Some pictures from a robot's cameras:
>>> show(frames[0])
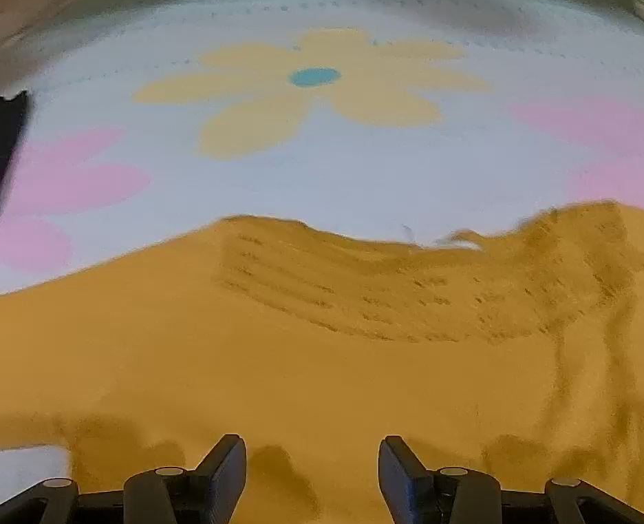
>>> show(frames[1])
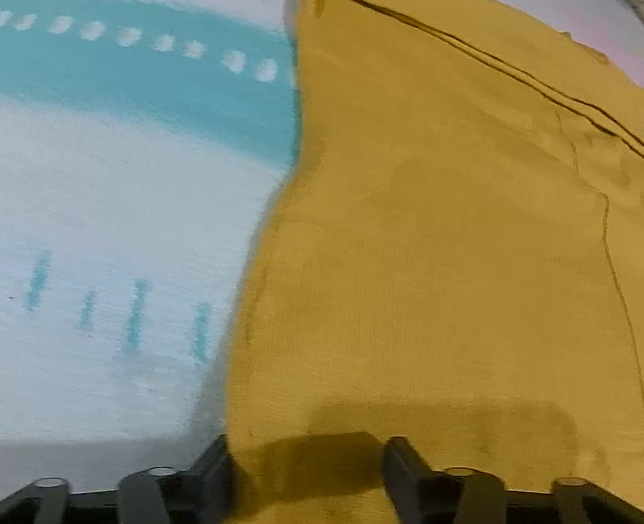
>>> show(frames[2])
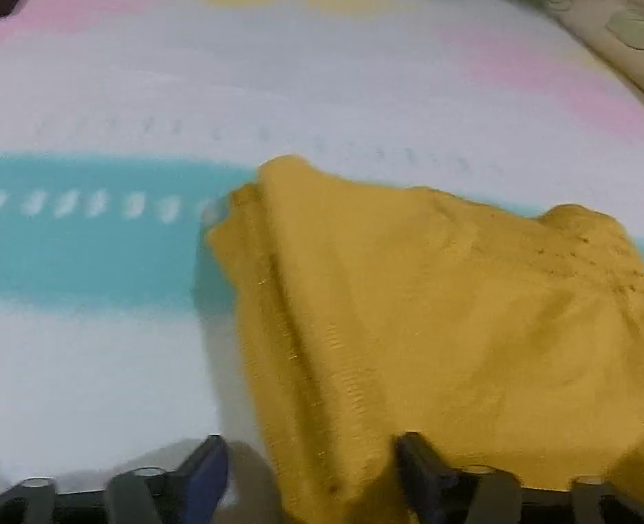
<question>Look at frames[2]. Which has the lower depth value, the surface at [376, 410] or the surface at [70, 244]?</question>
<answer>the surface at [376, 410]</answer>
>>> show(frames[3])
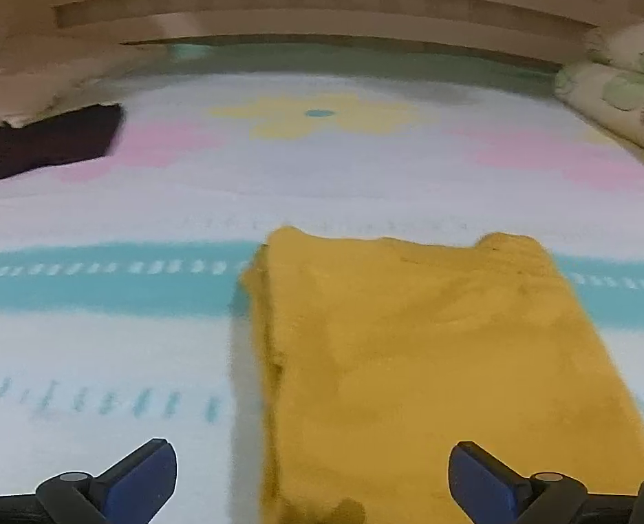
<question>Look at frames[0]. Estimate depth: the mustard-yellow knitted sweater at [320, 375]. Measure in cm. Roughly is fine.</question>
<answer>24 cm</answer>
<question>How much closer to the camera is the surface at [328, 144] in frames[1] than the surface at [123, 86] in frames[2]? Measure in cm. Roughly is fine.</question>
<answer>8 cm</answer>
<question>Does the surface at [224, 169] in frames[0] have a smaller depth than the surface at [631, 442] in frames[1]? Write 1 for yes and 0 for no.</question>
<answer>0</answer>
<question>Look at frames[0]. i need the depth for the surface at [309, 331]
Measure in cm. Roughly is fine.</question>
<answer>26 cm</answer>
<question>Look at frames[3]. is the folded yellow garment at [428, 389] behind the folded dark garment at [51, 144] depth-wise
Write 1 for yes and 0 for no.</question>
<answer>0</answer>
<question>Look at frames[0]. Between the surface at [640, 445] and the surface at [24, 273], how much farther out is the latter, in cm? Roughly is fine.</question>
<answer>11 cm</answer>
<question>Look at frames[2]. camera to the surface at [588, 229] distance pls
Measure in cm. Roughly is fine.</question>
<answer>23 cm</answer>
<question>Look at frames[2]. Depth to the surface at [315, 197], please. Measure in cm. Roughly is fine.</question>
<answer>20 cm</answer>
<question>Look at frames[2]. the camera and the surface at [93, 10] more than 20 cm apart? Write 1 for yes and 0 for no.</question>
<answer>1</answer>
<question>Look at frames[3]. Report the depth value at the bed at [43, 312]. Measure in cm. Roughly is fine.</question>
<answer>30 cm</answer>
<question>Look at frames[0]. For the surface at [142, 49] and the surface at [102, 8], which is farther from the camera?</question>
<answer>the surface at [102, 8]</answer>
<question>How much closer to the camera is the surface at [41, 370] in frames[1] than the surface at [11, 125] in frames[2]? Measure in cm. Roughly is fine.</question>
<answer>12 cm</answer>
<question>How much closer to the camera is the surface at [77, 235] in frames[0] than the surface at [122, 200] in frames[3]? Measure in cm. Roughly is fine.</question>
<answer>13 cm</answer>
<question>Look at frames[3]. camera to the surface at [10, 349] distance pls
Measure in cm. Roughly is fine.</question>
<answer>27 cm</answer>
